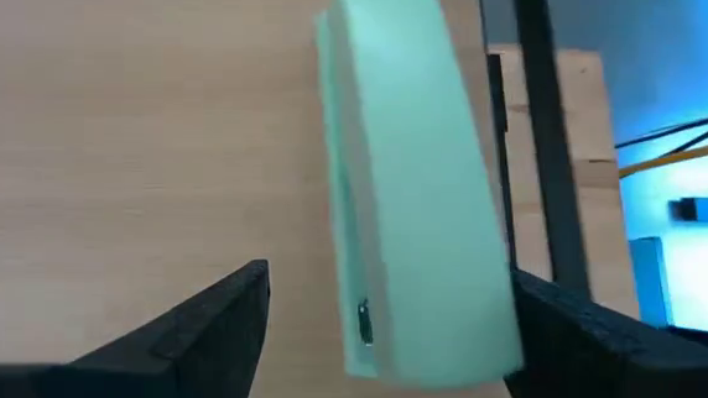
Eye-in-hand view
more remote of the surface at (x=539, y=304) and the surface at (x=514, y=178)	The surface at (x=514, y=178)
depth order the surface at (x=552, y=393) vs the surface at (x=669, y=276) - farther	The surface at (x=669, y=276)
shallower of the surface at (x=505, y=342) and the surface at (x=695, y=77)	The surface at (x=505, y=342)
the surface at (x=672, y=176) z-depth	1.27 m
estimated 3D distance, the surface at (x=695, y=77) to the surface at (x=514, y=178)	1.22 m
